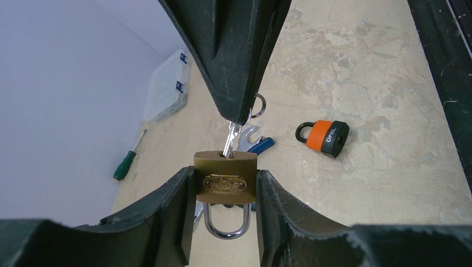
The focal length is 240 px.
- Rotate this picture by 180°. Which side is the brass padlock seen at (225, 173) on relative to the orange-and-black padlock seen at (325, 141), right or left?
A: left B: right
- B
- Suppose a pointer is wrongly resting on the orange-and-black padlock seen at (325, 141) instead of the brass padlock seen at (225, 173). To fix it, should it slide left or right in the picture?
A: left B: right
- A
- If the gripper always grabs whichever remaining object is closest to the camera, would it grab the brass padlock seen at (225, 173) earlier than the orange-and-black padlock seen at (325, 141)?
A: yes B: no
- A
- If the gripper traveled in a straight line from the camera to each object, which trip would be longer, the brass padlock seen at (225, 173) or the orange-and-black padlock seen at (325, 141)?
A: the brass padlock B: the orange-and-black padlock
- B
